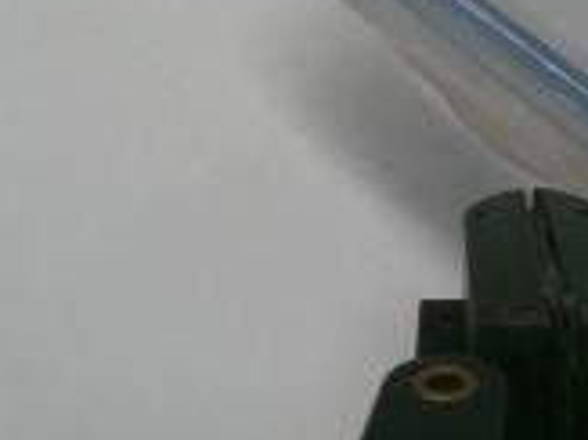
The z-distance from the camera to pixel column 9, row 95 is 0.221 m.
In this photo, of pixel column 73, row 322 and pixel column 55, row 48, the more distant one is pixel column 55, row 48.
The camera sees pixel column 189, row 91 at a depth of 0.196 m.
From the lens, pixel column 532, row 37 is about 0.099 m away.
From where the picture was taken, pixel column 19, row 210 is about 0.200 m away.
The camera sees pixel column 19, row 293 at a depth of 0.188 m.
